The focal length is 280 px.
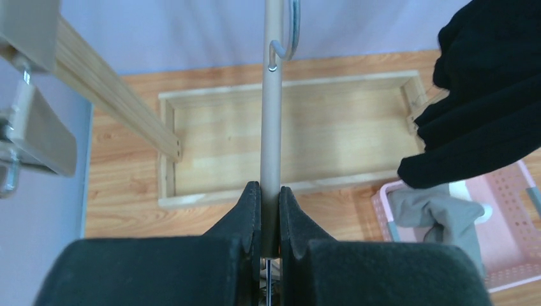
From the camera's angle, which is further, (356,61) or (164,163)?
(356,61)

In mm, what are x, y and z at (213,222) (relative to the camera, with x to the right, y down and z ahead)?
(-122, 131, 543)

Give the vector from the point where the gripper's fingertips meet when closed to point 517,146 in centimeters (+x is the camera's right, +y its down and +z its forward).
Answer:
(18.2, -2.5, 5.4)

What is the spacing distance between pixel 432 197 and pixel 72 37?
1.846 feet

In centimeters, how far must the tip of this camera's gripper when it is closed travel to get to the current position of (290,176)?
42.6

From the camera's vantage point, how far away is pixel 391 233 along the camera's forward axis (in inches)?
18.58

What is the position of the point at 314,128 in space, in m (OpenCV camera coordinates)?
(0.087, -0.061, 0.610)

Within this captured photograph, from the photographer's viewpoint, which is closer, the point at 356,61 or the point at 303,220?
the point at 303,220

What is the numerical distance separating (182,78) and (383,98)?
472 mm

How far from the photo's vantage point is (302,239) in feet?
0.255

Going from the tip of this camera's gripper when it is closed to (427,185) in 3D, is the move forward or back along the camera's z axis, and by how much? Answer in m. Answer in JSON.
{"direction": "forward", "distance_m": 0.153}

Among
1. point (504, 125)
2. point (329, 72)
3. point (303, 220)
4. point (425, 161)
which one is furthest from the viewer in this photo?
point (329, 72)

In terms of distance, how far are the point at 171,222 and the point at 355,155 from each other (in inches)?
15.91

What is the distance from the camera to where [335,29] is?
591 mm

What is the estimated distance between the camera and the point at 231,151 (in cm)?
58.4

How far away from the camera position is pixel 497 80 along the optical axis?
270 millimetres

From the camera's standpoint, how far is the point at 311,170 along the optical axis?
579 mm

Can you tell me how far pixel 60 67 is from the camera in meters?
0.226

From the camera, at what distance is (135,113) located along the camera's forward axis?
0.361 metres

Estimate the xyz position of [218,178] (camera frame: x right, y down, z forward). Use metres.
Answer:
(-0.116, 0.046, 0.565)

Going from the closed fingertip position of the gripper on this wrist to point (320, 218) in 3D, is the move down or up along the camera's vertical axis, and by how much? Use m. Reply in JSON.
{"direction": "down", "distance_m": 0.107}

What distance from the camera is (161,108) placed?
561 mm

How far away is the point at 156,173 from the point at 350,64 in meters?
0.514

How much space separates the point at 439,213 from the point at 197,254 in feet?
1.818

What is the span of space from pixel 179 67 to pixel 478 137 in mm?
604

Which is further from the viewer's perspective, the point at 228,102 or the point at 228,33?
the point at 228,102

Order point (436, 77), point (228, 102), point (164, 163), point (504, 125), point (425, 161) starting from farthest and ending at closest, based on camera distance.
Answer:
point (228, 102)
point (164, 163)
point (436, 77)
point (425, 161)
point (504, 125)
